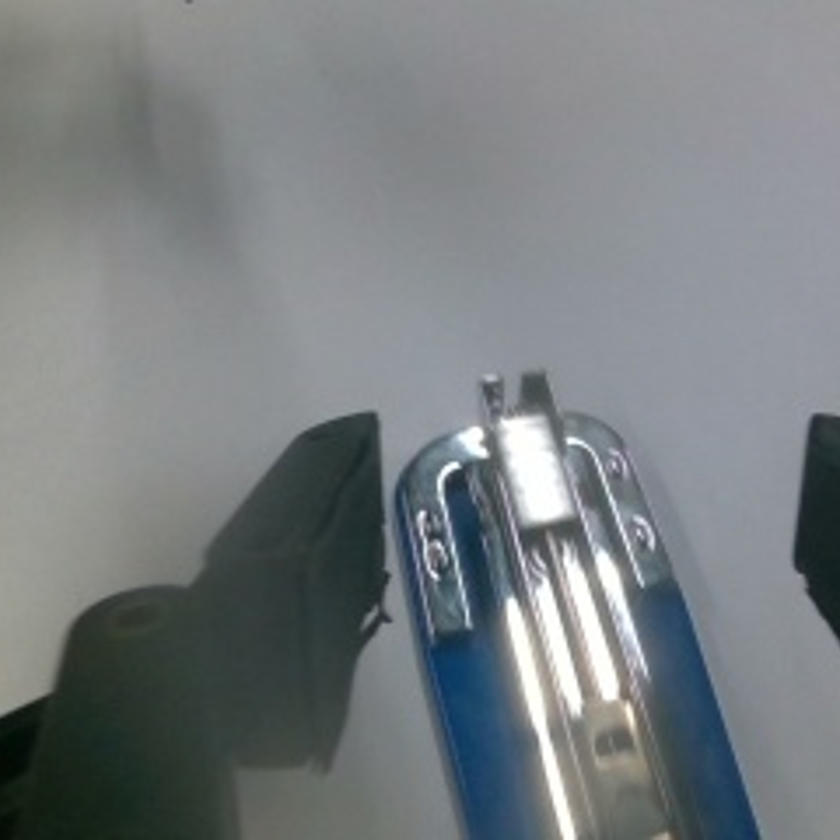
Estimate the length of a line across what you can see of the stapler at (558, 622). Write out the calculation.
Actual span ≈ 5.5 cm
Edge pixels: (422, 657), (680, 592)
Span in pixels = √((680 − 422)² + (657 − 592)²) = 266 px
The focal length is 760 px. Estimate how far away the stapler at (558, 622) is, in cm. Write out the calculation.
Distance = focal length × actual span / span in pixels = 760 × 5.5 / 266 = 15.7 cm
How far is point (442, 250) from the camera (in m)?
0.232
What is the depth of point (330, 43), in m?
0.289
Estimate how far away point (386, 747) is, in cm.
15.4
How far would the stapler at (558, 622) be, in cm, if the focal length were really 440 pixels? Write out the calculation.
Distance = focal length × actual span / span in pixels = 440 × 5.5 / 266 = 9.1 cm
